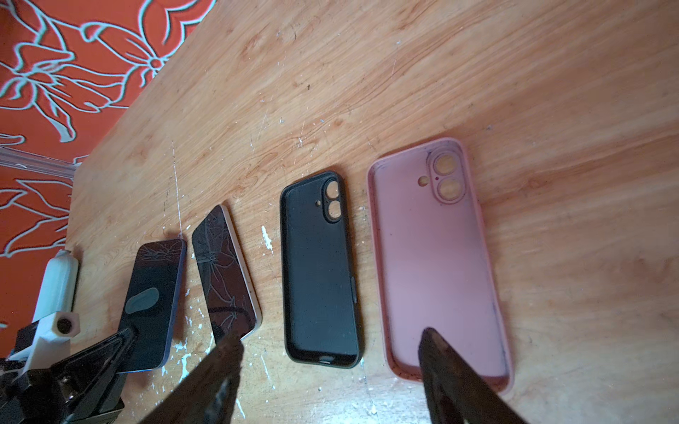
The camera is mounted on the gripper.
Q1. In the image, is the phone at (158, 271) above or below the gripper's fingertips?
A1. above

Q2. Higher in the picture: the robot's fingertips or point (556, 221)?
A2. point (556, 221)

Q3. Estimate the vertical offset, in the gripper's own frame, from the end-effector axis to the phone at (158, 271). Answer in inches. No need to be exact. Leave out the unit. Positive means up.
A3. -5

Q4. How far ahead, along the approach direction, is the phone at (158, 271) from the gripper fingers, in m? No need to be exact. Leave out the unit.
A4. 0.20

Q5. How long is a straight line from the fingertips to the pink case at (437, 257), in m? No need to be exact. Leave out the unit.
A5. 0.10

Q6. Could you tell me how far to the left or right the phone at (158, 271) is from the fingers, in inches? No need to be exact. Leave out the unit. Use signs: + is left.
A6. 10

